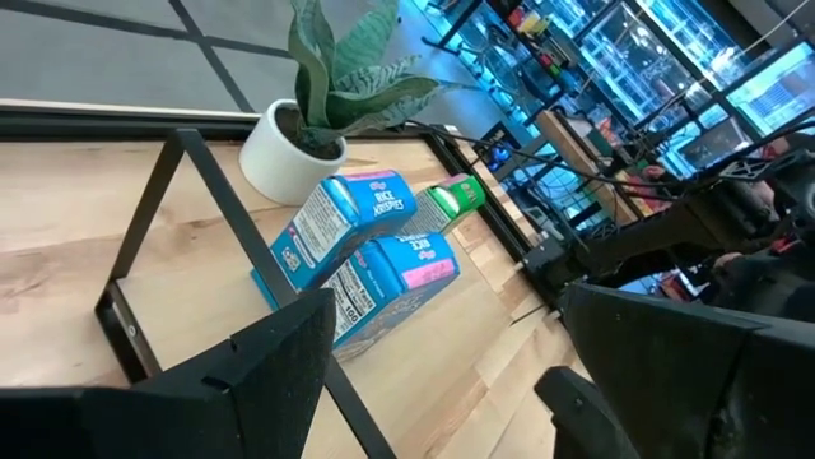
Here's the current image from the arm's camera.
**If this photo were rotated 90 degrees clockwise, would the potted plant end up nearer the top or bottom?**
top

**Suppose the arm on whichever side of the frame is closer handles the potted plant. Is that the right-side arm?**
no

